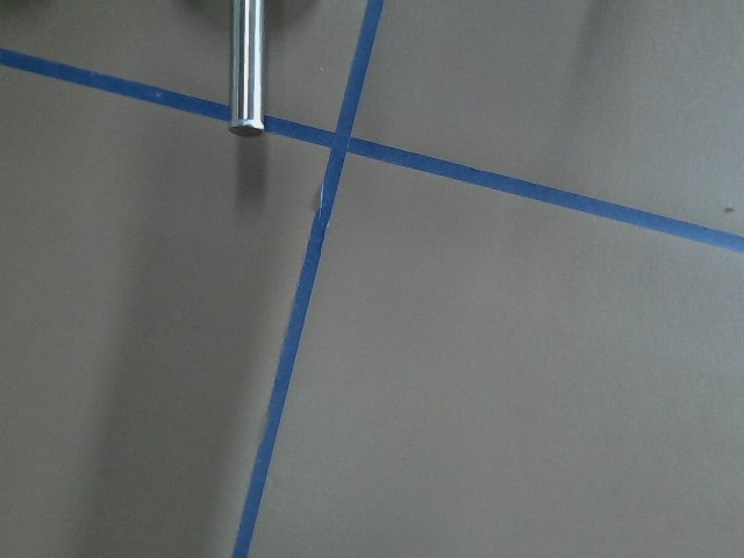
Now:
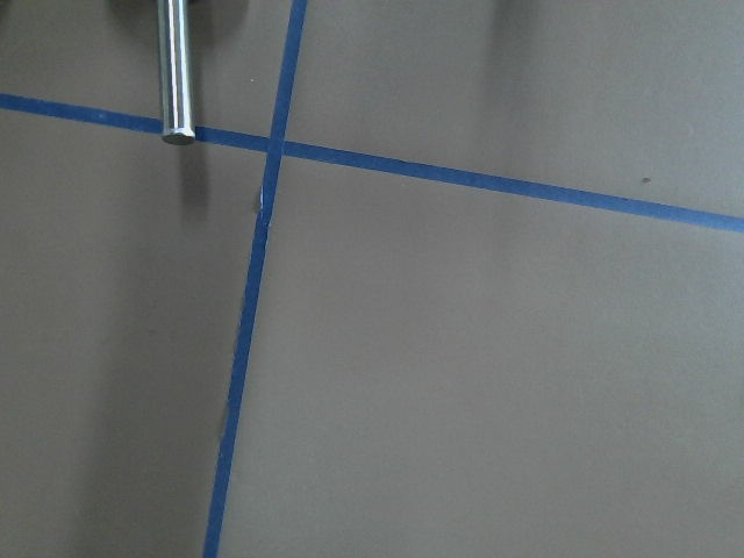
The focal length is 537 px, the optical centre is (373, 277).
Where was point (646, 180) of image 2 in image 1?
[730, 210]
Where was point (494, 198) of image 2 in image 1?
[567, 216]
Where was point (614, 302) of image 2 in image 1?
[681, 336]
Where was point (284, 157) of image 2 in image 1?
[348, 154]
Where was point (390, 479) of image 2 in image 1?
[430, 498]
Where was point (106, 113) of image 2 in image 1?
[164, 92]
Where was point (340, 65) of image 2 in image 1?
[416, 60]
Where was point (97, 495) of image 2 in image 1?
[128, 490]
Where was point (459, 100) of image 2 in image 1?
[540, 108]
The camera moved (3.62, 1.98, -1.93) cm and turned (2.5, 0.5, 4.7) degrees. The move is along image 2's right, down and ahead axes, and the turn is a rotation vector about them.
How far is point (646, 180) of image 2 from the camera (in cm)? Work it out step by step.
Same point in image 1: (730, 210)
Lens distortion: small
With the camera's turn undone = (730, 210) rotated by (-2.5, -0.5, -4.7) degrees = (716, 206)
Shift in x = 716 − 646 = 70 px
Pixels from centre = 716 − 373 = 343 px
Depth = (focal length × move right − pixels from centre × move ahead) / shift = (537 × 3.62 − 343 × (-1.93)) / 70 = (1943.94 − (-661.99)) / 70 = 2605.93 / 70 = 37.2 cm
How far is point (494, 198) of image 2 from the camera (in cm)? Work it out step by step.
Same point in image 1: (567, 216)
Lens distortion: small
With the camera's turn undone = (567, 216) rotated by (-2.5, -0.5, -4.7) degrees = (556, 224)
Shift in x = 556 − 494 = 62 px
Pixels from centre = 556 − 373 = 183 px
Depth = (focal length × move right − pixels from centre × move ahead) / shift = (537 × 3.62 − 183 × (-1.93)) / 62 = (1943.94 − (-353.19)) / 62 = 2297.13 / 62 = 37.1 cm
